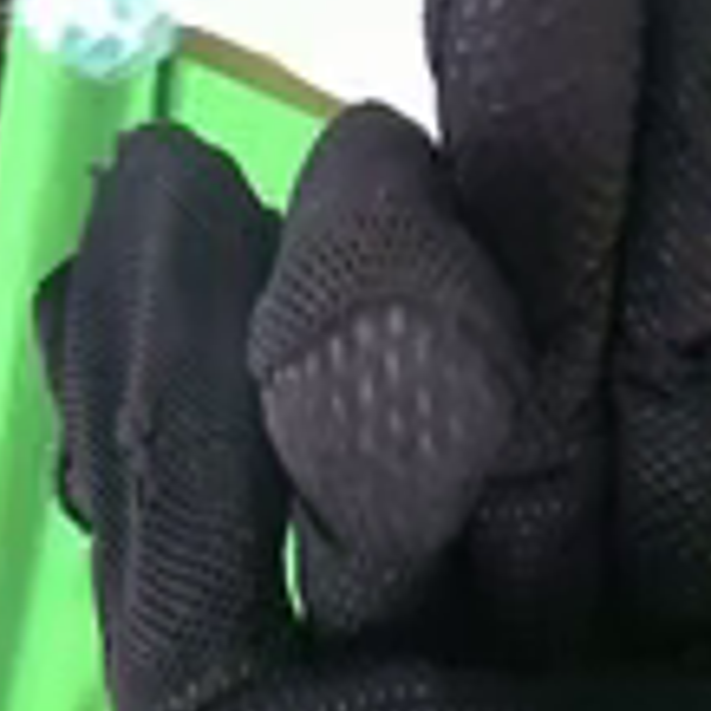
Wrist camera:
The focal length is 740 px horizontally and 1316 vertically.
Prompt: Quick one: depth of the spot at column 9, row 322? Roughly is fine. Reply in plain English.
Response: It's roughly 4 ft from the lens.

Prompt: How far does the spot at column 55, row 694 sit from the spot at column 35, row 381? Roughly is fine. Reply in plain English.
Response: It comes to 1 ft.

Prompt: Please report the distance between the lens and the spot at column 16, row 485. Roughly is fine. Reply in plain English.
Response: The depth is 4 ft.

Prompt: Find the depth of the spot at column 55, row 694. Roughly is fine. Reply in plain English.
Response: It's about 4 ft away.

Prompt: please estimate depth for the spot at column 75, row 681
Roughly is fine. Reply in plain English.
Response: 4 ft.

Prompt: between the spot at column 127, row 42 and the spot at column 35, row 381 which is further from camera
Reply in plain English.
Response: It's the spot at column 35, row 381.

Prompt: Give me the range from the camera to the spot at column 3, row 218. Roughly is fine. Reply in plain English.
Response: Roughly 4 ft.

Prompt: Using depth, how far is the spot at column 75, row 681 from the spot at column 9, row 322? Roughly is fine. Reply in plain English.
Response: My estimate is 1 ft.

